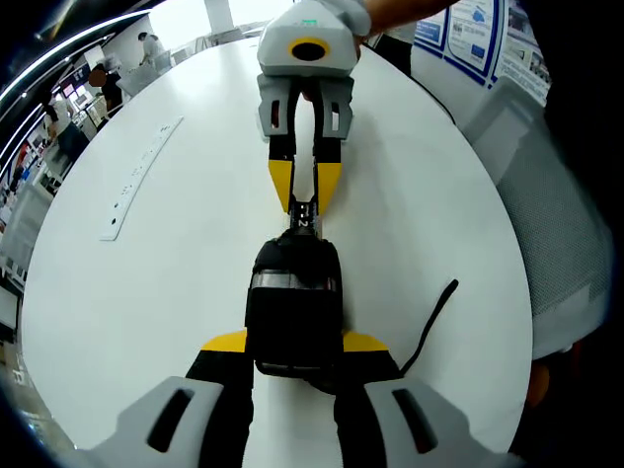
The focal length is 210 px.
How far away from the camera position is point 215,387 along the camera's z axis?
0.052m

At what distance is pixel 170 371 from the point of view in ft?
0.412

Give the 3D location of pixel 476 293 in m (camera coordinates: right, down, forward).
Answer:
(0.174, 0.061, 0.161)

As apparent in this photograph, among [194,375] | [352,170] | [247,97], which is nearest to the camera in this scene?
[194,375]

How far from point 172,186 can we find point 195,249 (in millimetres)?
118

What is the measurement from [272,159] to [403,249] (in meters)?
0.146

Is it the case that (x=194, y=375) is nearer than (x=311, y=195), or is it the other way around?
(x=194, y=375)

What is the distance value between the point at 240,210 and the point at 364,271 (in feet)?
0.451

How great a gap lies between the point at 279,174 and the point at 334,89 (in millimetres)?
93

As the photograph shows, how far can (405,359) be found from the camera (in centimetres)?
13.7

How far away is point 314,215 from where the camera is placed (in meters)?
0.186

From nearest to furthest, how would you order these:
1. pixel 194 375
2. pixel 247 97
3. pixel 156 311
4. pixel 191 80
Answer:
pixel 194 375 < pixel 156 311 < pixel 247 97 < pixel 191 80

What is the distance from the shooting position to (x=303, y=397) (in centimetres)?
12.5

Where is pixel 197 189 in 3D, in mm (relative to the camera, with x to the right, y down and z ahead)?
(-140, -57, 226)

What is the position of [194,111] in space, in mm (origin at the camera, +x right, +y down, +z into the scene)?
(-256, -275, 346)

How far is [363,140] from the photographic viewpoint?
0.873ft

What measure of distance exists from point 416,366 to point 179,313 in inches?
8.56

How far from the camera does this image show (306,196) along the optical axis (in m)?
0.216

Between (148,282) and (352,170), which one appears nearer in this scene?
(148,282)

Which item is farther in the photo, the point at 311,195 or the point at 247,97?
the point at 247,97

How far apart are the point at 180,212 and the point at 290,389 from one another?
218 mm

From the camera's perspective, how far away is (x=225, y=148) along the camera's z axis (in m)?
0.262

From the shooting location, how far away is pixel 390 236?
0.193m
